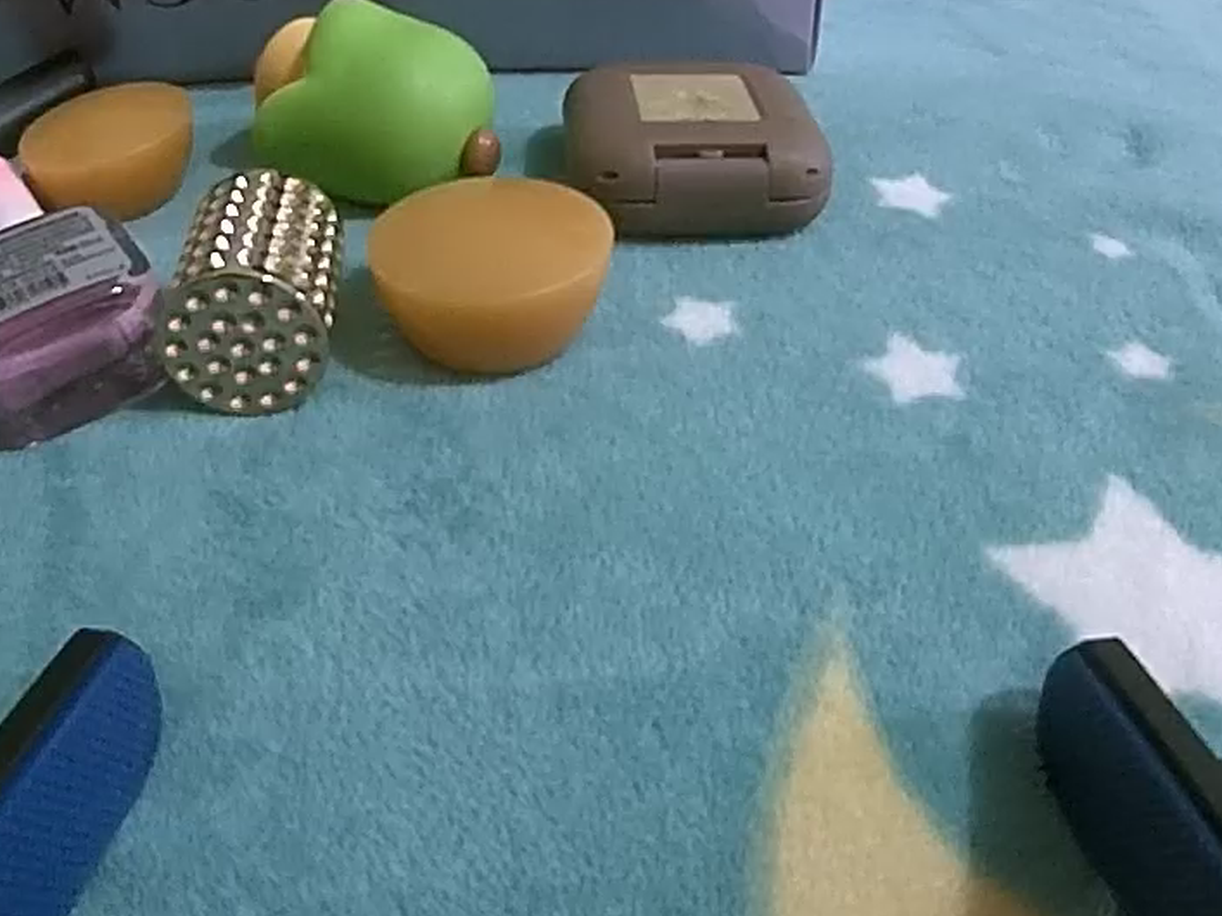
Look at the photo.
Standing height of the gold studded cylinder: 0.02 m
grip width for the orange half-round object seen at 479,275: 0.03 m
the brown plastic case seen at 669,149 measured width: 0.05 m
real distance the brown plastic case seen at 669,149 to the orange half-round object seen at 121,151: 0.10 m
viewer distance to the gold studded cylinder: 0.14 m
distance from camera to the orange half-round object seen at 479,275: 0.15 m
